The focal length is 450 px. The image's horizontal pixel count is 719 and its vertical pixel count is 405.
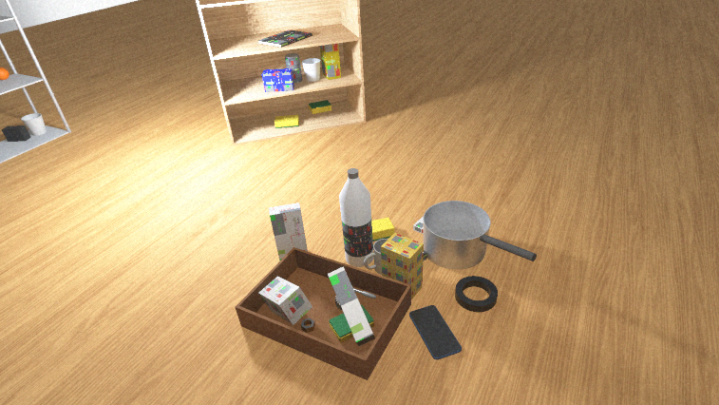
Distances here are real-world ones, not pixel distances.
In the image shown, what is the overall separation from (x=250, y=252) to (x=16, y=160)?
1.402 m

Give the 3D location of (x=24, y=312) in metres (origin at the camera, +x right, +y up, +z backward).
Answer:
(-0.947, -0.311, -1.291)

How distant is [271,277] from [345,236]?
0.240m

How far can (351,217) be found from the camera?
4.116ft

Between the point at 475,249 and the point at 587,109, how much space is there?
1.349 metres

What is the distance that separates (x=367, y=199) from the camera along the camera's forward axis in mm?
1241

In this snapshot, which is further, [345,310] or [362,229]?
[362,229]

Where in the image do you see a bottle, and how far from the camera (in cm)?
(356,220), 125.9 cm

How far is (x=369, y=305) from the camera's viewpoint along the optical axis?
1223 mm

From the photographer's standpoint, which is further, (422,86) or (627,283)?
(422,86)

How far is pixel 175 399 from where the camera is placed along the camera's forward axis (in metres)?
1.029

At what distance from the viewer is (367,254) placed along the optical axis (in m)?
1.340

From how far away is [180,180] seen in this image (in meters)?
1.855

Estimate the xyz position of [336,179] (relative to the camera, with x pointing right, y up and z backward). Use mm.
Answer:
(-91, 92, -1791)

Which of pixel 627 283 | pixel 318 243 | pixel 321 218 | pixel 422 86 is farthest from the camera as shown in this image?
pixel 422 86

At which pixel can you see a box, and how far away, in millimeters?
[350,307], 1116 millimeters

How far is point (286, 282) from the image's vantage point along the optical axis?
117.8 centimetres

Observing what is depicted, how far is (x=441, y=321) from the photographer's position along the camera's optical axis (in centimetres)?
115.4

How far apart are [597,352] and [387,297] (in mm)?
539
